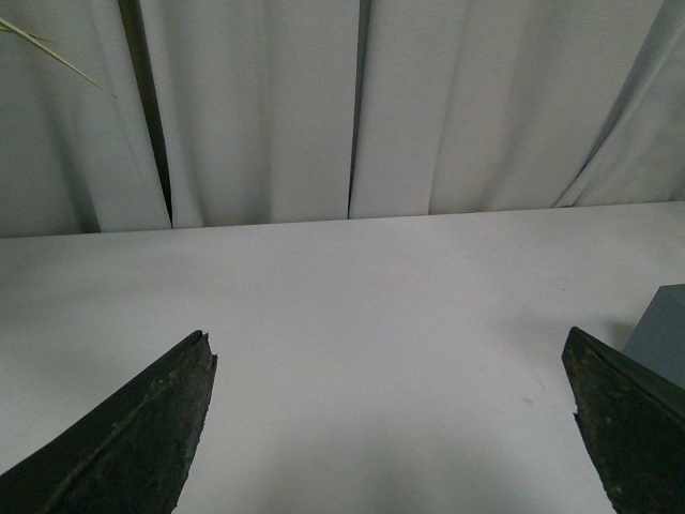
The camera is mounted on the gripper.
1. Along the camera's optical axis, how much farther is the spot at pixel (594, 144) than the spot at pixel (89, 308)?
14.2 cm
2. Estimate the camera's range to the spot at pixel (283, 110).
45.3 cm
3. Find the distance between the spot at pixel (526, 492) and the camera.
27.5 cm
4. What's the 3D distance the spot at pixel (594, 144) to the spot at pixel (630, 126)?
4.3 cm
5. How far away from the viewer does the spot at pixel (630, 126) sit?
53.1 cm
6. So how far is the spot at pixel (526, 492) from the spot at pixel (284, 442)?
16.4 cm
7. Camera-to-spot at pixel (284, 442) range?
30.1 cm
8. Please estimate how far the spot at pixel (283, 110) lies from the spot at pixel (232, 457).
33.7 cm
